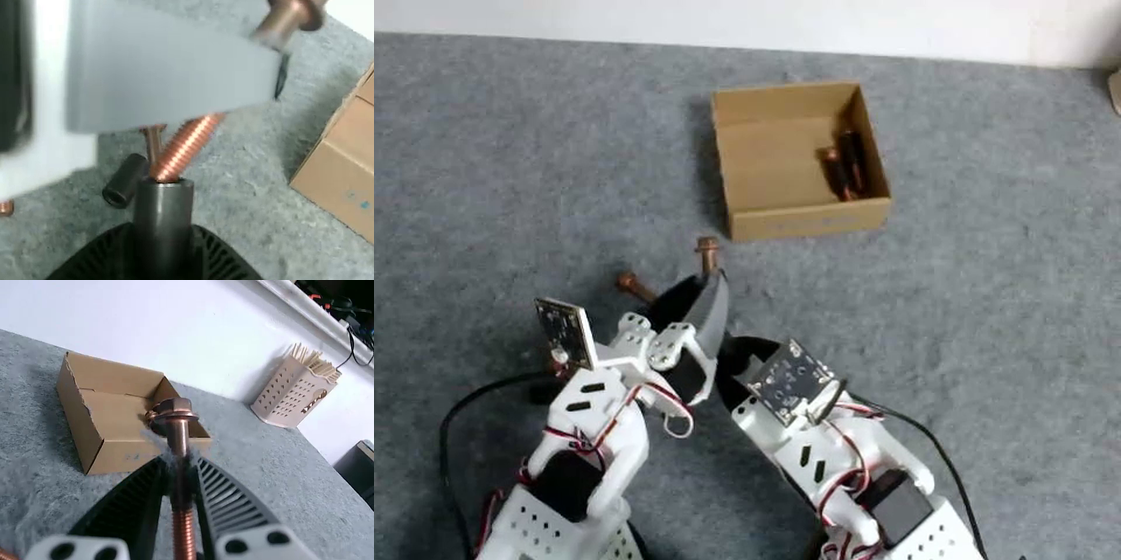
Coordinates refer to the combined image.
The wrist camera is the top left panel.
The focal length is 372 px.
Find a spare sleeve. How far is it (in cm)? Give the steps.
Location: (122, 186)
Endpoints: (110, 205), (143, 156)
Apparent size = √((143 − 110)² + (205 − 156)²) = 59 px
Real size ≈ 3.9 cm
Distance from the camera = focal length × real size ÷ apparent size = 372 × 3.9 ÷ 59 = 24.6 cm
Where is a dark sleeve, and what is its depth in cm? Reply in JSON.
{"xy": [164, 207], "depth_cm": 11.6}
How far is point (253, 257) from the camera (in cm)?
22.9
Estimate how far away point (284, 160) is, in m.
0.29
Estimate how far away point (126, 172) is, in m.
0.23
